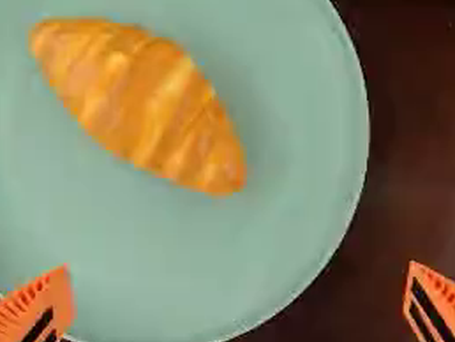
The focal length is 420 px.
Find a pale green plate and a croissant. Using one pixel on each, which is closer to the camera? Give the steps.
Pale green plate: at (177, 270), depth ≈ 25.3 cm
Croissant: at (126, 83), depth ≈ 21.1 cm
Comparison: 21.1 < 25.3
Answer: croissant
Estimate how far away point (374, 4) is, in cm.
24.9
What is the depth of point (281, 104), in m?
0.242
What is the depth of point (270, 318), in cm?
24.2
